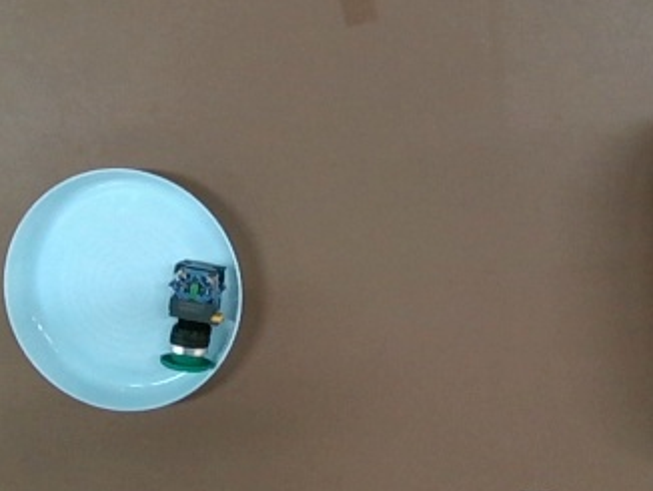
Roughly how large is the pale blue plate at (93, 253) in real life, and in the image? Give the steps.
Actual size ≈ 18.2 cm
Edge pixels: (123, 169), (123, 409)
Apparent size = 409 − 169 = 240 px
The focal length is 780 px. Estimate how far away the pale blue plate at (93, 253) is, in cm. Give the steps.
Depth = focal length × actual size / apparent size = 780 × 18.2 / 240 = 59.1 cm
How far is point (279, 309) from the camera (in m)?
0.586
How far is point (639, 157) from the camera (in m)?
0.548
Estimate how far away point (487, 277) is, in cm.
56.7
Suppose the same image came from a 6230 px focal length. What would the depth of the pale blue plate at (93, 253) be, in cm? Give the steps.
Depth = focal length × actual size / apparent size = 6230 × 18.2 / 240 = 472.4 cm
